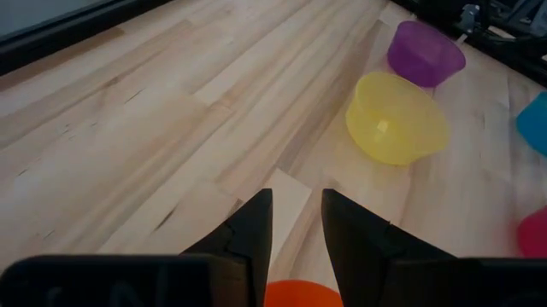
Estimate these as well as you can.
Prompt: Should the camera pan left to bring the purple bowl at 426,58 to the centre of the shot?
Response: No.

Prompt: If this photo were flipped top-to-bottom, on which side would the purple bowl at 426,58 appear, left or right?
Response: Right.

